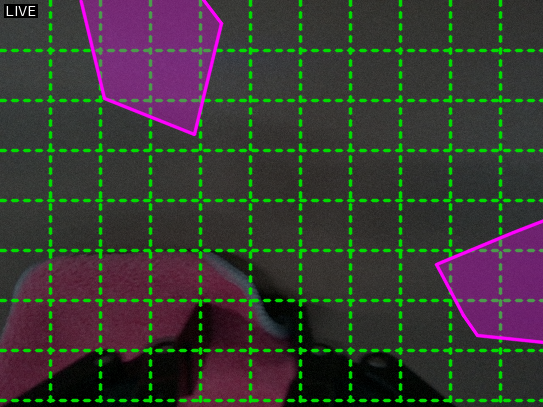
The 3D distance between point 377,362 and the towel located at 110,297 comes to 11 cm.
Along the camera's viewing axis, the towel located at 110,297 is 15 cm out.
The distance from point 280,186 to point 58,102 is 11 cm.
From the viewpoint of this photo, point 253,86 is 14 cm away.
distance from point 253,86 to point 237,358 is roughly 12 cm
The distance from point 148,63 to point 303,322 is 13 cm.
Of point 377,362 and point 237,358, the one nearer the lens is point 377,362.
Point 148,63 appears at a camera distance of 14 cm.
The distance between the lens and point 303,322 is 14 cm.
